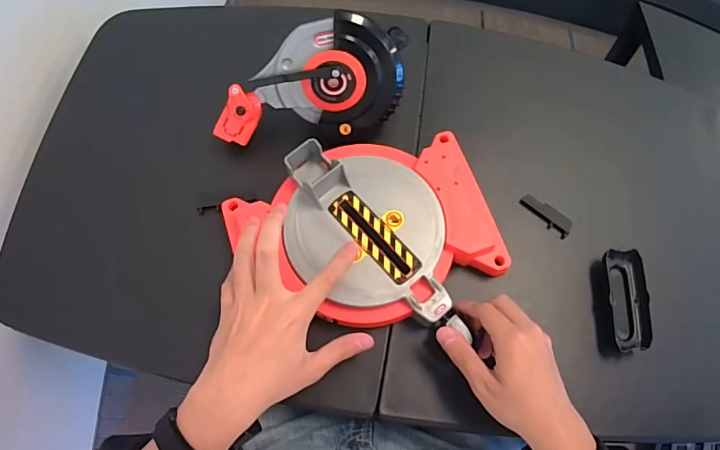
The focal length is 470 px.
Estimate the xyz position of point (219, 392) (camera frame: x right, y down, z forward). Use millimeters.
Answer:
(-103, 122, 320)

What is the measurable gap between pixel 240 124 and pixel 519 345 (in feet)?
1.133

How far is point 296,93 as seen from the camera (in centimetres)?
46.4

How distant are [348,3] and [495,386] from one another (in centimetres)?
137.6

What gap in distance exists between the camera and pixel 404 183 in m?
0.445

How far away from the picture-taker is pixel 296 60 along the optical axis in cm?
44.8

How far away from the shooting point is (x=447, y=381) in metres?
0.421

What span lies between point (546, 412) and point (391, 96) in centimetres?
33.2

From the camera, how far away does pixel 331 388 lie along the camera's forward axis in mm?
434

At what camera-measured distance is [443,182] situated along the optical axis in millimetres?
446

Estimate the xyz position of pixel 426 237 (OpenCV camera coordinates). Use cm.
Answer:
(6.0, 1.1, 42.8)

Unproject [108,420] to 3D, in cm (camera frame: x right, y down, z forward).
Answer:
(-53.4, 41.3, 84.0)

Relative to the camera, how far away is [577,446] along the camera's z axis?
1.057 feet

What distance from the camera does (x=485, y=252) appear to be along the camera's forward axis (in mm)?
428

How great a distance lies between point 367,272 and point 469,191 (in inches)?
5.05

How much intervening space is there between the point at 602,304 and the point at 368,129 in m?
0.306

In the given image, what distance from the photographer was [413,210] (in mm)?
437
